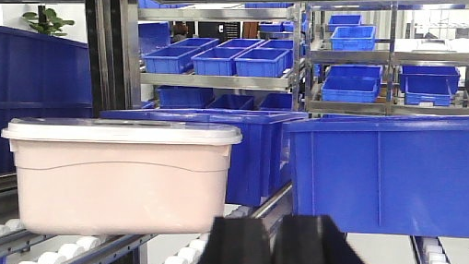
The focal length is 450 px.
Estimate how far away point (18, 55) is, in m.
0.965
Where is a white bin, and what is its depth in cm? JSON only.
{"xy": [95, 176], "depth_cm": 62.8}
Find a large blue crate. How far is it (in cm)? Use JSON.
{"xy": [381, 179], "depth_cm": 67.1}
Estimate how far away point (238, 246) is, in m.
0.101
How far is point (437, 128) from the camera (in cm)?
64.5
